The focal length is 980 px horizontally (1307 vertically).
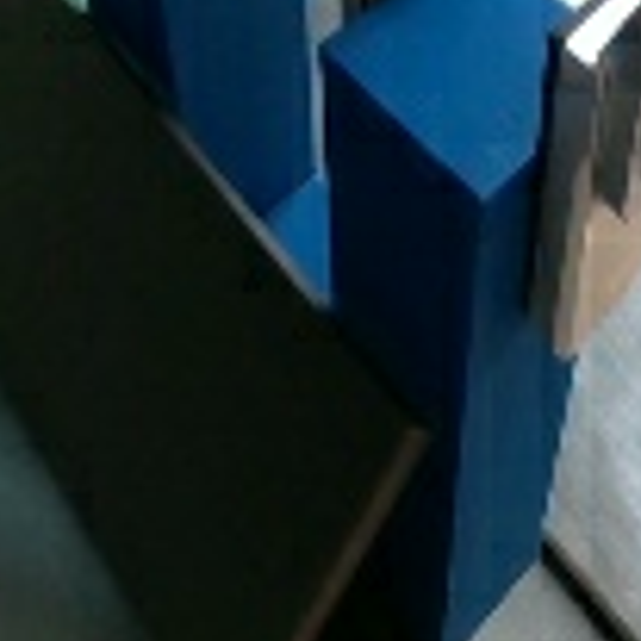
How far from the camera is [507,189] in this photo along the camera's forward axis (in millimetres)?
120

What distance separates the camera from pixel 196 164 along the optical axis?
16.7 centimetres

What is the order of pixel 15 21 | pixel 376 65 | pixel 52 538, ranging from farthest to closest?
pixel 15 21 → pixel 52 538 → pixel 376 65

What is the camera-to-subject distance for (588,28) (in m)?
0.107

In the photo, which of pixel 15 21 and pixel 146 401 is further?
pixel 15 21

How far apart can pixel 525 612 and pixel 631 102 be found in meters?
0.222

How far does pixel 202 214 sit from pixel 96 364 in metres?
0.028

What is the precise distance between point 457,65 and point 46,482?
9.1 centimetres

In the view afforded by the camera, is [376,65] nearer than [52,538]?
Yes

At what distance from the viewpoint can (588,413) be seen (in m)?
0.392

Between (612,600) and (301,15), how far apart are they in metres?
0.230

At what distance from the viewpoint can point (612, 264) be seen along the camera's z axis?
0.407 feet

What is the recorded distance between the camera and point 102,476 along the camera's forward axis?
0.554 ft

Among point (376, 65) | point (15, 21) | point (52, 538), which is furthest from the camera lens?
point (15, 21)

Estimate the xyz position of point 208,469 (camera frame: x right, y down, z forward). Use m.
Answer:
(-0.018, 0.018, 0.158)

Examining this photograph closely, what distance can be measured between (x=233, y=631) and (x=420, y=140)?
6.5cm

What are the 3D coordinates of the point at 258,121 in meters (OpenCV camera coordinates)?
(-0.011, -0.028, 0.190)

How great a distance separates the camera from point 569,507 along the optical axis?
1.207 ft

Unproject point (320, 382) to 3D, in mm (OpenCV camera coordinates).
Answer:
(0, 7, 149)

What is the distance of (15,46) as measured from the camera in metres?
0.193

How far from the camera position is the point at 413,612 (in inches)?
7.27

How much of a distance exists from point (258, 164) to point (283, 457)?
6.0 cm
